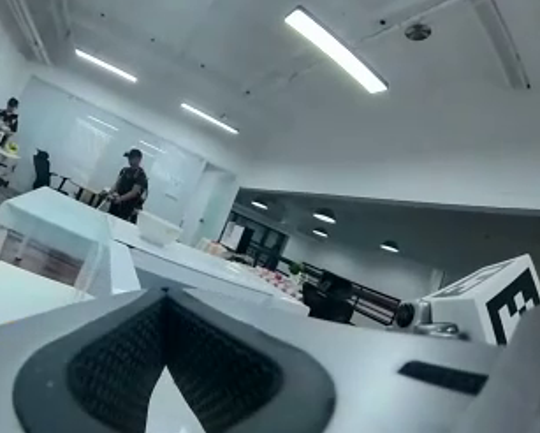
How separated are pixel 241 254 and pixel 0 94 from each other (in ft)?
17.24

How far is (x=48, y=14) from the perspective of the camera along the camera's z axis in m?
2.68

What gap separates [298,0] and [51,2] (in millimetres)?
3997

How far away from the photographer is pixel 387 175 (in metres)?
3.73

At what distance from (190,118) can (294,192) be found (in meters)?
2.69

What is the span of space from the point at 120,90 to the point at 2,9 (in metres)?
2.78

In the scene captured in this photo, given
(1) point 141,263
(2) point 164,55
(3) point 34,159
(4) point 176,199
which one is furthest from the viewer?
(4) point 176,199

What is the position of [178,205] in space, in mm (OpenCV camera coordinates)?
(-1923, -210, 5512)

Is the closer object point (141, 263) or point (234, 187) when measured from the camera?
point (141, 263)

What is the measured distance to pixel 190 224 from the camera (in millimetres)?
5692

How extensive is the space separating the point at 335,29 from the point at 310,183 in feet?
8.02

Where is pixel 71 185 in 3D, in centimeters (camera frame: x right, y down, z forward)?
(-367.5, -46.3, 403.2)

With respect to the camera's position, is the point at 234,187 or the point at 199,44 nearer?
the point at 199,44

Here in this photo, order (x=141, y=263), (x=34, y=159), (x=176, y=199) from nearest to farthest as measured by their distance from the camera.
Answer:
(x=141, y=263) < (x=34, y=159) < (x=176, y=199)

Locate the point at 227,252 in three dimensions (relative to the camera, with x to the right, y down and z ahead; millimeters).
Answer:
(-647, 583, 4304)

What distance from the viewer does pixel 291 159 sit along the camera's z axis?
5.16 metres

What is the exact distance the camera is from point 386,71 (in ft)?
10.69

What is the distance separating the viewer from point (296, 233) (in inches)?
246.95

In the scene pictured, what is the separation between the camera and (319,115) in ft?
15.54

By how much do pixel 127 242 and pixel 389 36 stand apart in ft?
11.29

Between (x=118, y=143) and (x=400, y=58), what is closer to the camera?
(x=400, y=58)

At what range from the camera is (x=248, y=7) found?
111.24 inches

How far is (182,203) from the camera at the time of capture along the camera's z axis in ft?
18.18
